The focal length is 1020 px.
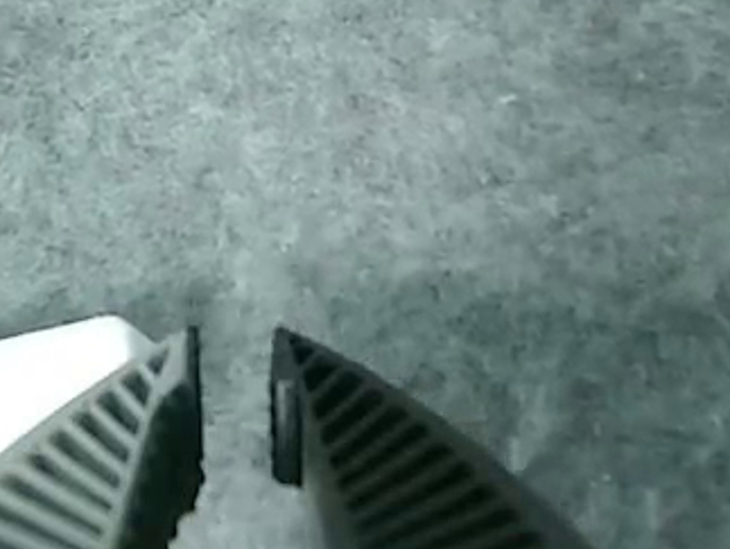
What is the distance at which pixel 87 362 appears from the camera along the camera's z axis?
0.483 ft

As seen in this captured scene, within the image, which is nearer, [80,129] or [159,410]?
[159,410]

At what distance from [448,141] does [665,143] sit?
0.038 meters

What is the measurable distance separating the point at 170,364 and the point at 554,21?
10.7 centimetres

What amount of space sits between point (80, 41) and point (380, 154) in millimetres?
63

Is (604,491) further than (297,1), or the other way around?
(297,1)

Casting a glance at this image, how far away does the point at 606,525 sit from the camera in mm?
167

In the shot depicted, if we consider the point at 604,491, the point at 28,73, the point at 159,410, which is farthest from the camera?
the point at 28,73

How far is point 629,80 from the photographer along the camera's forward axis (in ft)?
0.606

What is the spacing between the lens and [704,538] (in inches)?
6.54

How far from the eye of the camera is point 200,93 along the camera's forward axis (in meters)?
0.188

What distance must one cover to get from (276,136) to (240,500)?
0.210 feet

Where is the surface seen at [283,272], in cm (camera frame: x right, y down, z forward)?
(-1.4, 0.0, 17.9)

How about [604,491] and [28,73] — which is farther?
[28,73]

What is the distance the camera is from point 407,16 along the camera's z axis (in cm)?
19.0

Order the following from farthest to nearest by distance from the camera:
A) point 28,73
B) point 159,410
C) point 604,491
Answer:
point 28,73
point 604,491
point 159,410

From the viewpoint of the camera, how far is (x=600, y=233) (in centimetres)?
17.8

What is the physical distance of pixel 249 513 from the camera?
17.0 cm

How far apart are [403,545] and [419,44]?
0.114 m

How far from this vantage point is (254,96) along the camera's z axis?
18.7 cm

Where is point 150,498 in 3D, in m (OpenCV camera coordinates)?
(-0.021, 0.022, 0.101)

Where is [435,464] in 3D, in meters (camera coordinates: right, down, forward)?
(0.007, 0.020, 0.109)
